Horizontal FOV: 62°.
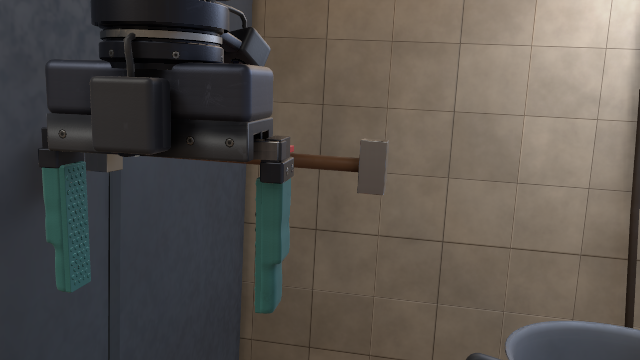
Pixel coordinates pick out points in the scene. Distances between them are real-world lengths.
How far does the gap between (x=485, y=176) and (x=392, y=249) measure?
508 millimetres

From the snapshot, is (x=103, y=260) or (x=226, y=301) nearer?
(x=103, y=260)

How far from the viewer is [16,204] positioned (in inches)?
41.26

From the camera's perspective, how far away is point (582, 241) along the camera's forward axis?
7.296 feet

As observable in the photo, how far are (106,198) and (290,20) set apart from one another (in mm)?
1294

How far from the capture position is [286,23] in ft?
7.672

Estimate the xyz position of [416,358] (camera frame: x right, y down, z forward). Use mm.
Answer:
(433, 801, 2412)

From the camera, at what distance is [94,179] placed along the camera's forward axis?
4.254 ft

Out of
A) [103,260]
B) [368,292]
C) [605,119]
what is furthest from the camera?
[368,292]

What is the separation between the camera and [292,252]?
2.459m

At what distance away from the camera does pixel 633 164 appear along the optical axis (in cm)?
215.3

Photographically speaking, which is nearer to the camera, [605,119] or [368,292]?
[605,119]

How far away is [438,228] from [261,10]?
4.015 feet

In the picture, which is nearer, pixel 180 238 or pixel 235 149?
pixel 235 149

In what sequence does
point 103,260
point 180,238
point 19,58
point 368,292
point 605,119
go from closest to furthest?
1. point 19,58
2. point 103,260
3. point 180,238
4. point 605,119
5. point 368,292

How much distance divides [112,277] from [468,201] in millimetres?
1480

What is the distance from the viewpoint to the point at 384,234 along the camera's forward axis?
2371 millimetres

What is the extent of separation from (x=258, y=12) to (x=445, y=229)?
4.095ft

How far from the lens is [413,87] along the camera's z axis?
2.273 metres

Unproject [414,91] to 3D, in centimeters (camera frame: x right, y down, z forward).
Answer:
(40.0, -37.5, 227.4)

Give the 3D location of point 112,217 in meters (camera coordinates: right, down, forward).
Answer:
(-0.532, 0.096, 1.379)

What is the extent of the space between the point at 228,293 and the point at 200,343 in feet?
1.035

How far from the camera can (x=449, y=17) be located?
87.14 inches
